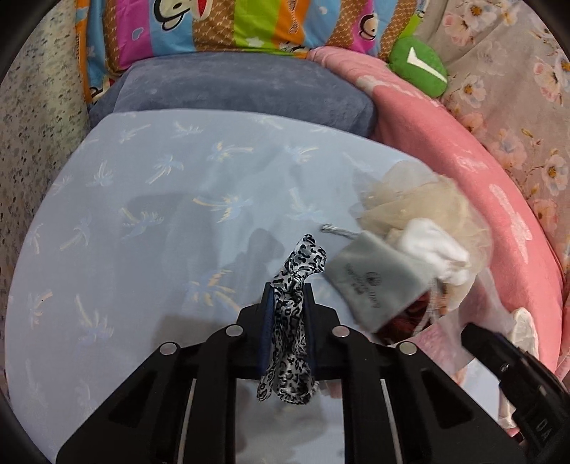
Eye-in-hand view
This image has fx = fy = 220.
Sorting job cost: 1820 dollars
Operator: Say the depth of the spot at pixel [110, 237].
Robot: The spot at pixel [110, 237] sits 15.6 centimetres from the camera.
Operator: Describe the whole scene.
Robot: Black gripper fingers reach over a flat surface covered with a pale patterned sheet, with a small piece of printed material between them. A jumbled pile of mixed items lies to the right. Colourful and floral fabrics are visible around the far and right edges.
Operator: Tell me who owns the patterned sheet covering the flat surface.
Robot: I can't tell who owns the sheet from a photo.
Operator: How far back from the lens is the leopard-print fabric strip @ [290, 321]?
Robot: The camera is separated from the leopard-print fabric strip @ [290, 321] by 10.7 centimetres.
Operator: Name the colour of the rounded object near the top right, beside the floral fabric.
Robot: The rounded object is green.
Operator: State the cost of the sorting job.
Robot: 1820 dollars
